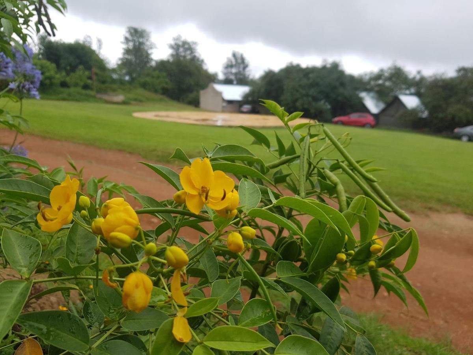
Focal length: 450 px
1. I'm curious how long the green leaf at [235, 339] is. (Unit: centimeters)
4.6
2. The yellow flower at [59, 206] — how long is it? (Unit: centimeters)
4.1
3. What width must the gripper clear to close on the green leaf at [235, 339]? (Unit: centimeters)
1.7
